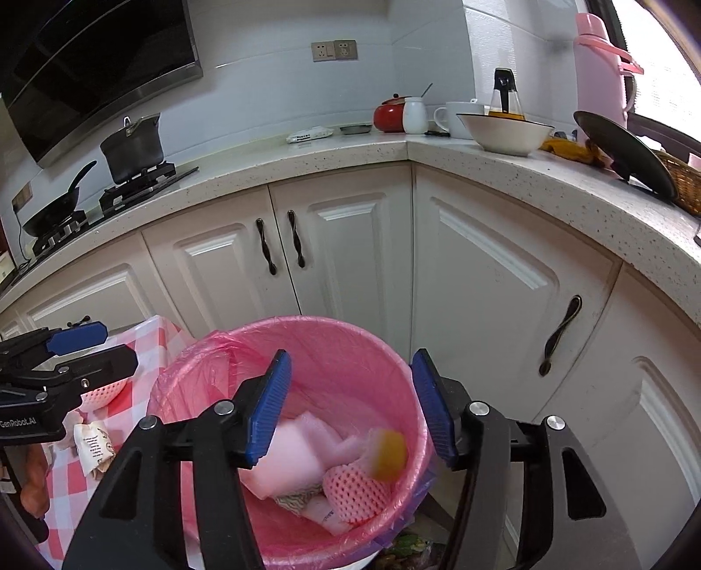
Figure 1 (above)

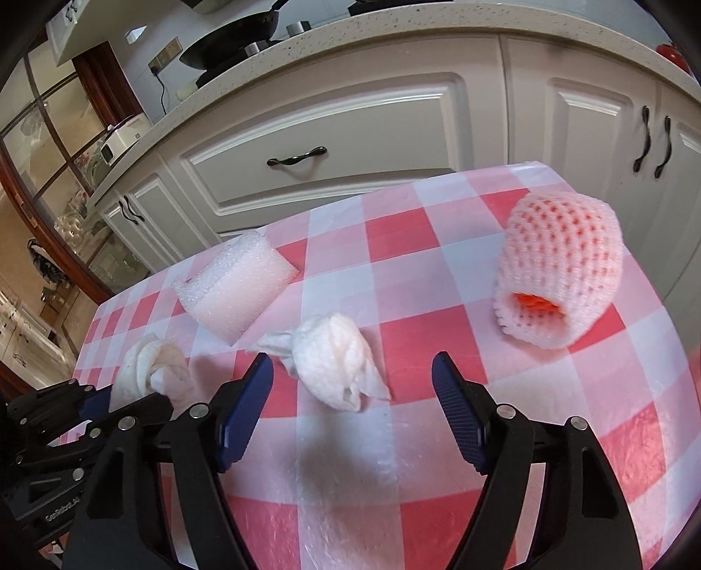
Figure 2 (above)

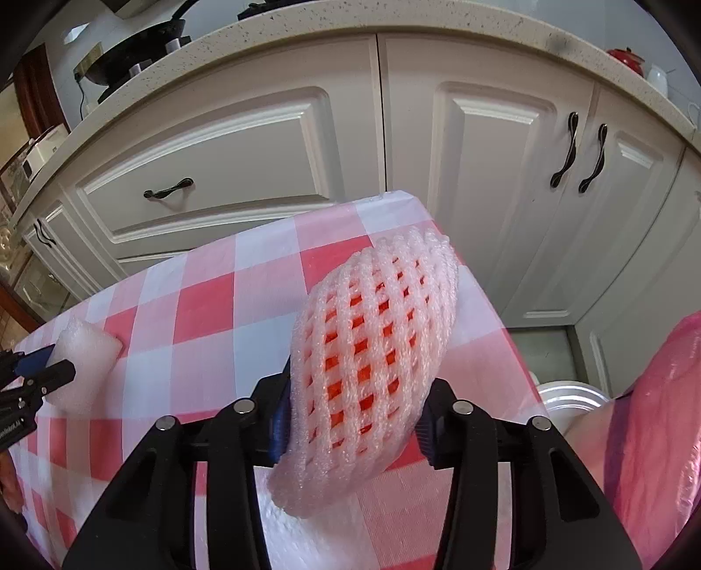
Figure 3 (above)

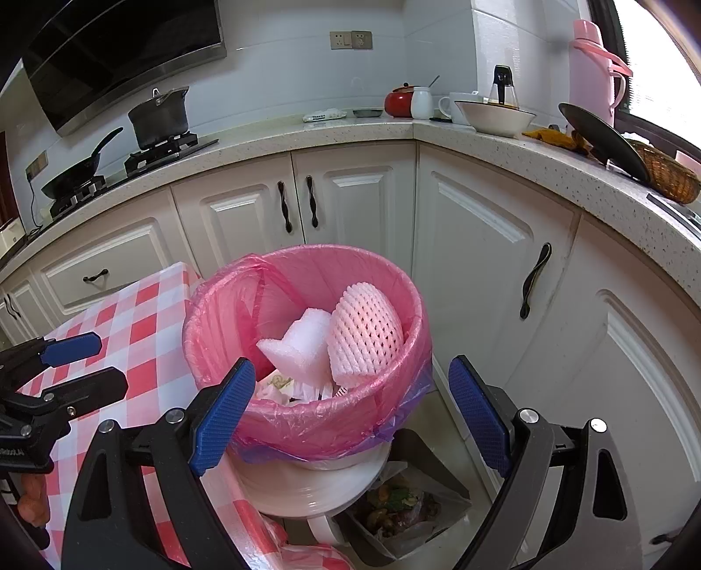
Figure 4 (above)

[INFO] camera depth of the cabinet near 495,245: 15.9 inches
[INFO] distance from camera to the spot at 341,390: 10.8 inches
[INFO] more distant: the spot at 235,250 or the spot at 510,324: the spot at 235,250
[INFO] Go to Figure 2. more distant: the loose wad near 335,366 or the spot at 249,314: the spot at 249,314
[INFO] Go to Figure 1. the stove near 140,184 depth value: 21.4 inches
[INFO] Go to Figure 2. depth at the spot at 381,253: 8.5 inches
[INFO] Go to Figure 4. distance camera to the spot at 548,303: 12.0 inches
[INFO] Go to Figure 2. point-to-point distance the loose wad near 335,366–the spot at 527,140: 16.7 inches
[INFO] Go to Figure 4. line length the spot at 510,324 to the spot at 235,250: 24.9 inches
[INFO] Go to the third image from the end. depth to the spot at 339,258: 8.9 inches
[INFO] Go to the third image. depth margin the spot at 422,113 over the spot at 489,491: 8.9 inches
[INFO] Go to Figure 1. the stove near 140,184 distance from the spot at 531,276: 35.7 inches
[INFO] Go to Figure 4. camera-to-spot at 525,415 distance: 2.6 inches
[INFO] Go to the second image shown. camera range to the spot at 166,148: 18.5 inches
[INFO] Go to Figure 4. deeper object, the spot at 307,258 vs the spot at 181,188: the spot at 181,188
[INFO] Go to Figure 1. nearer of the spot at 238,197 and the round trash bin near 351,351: the round trash bin near 351,351
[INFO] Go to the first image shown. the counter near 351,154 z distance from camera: 17.9 inches
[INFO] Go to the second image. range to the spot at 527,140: 11.9 inches
